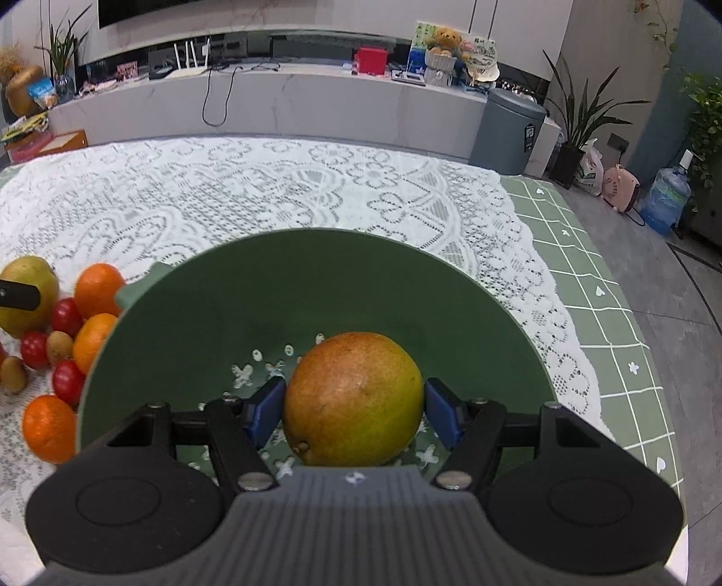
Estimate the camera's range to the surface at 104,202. 313mm
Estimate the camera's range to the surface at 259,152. 401mm
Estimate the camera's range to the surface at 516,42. 1130mm
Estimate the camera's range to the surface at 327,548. 39mm
